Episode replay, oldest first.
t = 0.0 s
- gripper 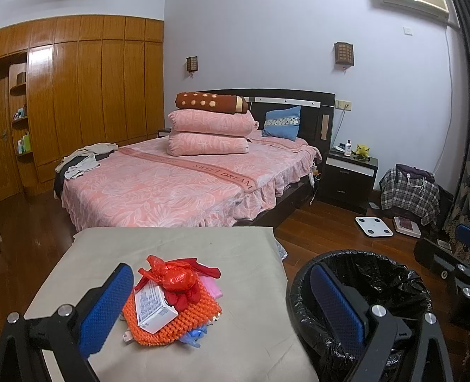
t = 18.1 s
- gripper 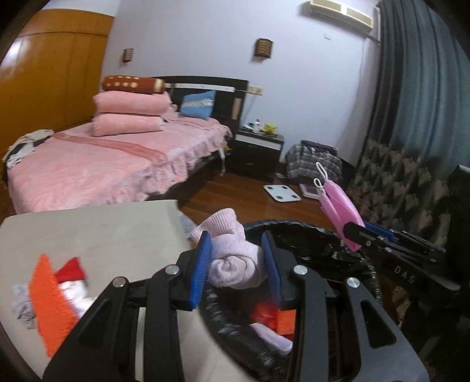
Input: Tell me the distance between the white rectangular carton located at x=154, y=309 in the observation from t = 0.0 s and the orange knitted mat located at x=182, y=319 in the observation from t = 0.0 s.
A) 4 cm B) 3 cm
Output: A
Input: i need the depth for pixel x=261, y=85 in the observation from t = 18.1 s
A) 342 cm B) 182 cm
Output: B
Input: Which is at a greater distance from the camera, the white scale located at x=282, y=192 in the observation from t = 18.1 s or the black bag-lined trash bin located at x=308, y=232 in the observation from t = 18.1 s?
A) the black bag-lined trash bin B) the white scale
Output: B
